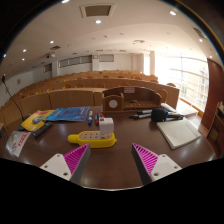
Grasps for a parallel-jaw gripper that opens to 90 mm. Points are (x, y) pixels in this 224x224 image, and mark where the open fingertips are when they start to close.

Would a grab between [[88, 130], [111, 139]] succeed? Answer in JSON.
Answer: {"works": false, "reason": "misses"}

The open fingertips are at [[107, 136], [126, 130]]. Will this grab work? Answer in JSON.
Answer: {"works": false, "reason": "misses"}

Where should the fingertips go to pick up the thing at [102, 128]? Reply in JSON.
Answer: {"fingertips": [[97, 127], [116, 127]]}

